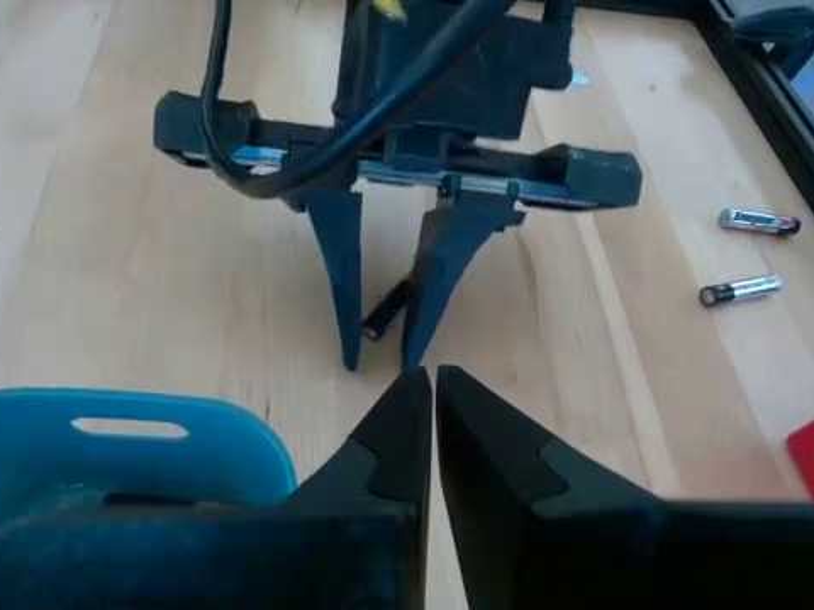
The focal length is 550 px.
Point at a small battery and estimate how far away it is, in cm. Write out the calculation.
Location: (738, 219)
Opposite edges: (719, 216), (798, 227)
Apparent size = √((798 − 719)² + (227 − 216)²) = 80 px
True size ≈ 4.7 cm
Depth = focal length × true size ÷ apparent size = 550 × 4.7 ÷ 80 = 32.3 cm
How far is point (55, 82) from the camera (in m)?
0.31
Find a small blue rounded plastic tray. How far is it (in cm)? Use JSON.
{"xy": [2, 460], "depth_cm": 16.1}
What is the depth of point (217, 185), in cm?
28.4
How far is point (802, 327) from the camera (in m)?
0.28
